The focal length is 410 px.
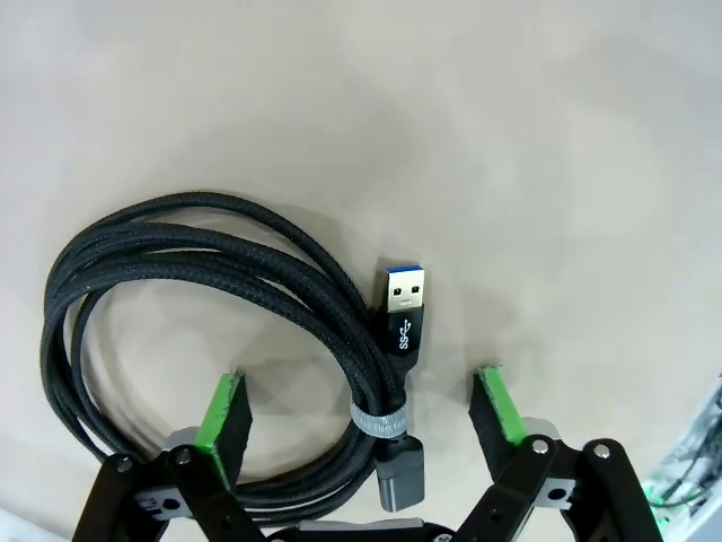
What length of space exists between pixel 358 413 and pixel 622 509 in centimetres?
8.5

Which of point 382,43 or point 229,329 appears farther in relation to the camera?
point 229,329

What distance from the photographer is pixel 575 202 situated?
114 millimetres

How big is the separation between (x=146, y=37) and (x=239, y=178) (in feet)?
0.17

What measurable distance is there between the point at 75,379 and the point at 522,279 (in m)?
0.18

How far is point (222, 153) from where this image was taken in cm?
10.8

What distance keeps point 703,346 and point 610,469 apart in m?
0.11

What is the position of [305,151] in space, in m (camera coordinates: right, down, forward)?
(-0.015, -0.035, 0.109)

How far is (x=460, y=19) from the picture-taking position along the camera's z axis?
0.300 ft

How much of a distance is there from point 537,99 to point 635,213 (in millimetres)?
53

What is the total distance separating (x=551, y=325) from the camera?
134mm

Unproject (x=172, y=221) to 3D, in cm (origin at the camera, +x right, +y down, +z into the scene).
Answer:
(-5.8, -1.8, 11.7)

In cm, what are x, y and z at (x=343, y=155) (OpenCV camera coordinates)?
(-0.4, -3.4, 10.9)

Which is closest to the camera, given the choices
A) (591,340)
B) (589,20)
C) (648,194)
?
(589,20)

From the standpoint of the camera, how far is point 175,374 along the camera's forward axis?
145 mm

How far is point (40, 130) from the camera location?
0.335ft

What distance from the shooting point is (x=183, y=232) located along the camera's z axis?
10.8 centimetres

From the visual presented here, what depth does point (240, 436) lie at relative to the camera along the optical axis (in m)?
0.12

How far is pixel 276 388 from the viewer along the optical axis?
5.78 inches

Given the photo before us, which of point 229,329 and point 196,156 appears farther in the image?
point 229,329

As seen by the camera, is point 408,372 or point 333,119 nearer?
point 333,119

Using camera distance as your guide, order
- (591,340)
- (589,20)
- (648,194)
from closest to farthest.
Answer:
1. (589,20)
2. (648,194)
3. (591,340)

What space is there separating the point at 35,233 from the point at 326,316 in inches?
4.56
